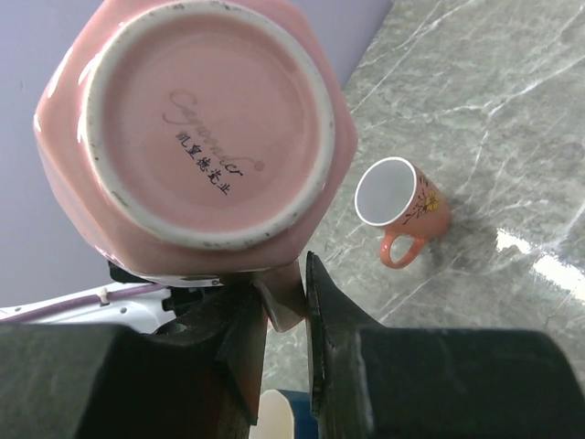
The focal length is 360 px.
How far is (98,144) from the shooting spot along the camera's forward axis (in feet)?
0.230

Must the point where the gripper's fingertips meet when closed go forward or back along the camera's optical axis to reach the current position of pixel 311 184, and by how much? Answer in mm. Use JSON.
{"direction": "back", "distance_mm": 63}

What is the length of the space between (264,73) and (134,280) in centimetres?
27.2

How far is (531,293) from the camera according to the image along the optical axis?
346 millimetres

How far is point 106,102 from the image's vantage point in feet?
0.233

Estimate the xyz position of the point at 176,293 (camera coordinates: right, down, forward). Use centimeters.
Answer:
(-10.9, 6.7, 31.8)

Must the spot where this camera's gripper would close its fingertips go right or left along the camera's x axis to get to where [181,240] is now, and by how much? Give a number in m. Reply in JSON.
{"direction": "left", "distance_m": 0.020}

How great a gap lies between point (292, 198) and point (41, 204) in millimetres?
639

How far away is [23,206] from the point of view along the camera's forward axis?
56.2 cm

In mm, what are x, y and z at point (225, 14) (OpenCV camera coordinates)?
(-16, -43, 76)

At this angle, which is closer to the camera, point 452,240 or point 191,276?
point 191,276

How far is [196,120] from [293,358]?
54.4 centimetres

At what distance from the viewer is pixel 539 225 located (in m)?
0.359

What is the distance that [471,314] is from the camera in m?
0.383

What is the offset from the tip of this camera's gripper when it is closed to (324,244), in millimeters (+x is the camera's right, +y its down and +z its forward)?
(46, 26, 447)

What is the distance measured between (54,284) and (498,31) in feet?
2.666

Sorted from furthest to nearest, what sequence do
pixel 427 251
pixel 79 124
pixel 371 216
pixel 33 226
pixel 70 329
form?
pixel 33 226 → pixel 427 251 → pixel 371 216 → pixel 79 124 → pixel 70 329

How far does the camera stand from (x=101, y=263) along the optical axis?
657mm

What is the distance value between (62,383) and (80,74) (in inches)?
2.50

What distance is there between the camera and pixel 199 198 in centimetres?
8.0

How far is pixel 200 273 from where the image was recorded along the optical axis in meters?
0.085

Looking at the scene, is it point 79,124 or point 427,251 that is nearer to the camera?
point 79,124

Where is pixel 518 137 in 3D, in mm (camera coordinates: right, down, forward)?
(249, -91, 404)

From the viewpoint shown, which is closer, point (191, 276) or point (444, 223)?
point (191, 276)

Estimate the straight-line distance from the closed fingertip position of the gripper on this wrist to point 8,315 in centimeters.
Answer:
30.5

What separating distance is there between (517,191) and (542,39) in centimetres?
19.2

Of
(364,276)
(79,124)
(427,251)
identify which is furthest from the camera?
(364,276)
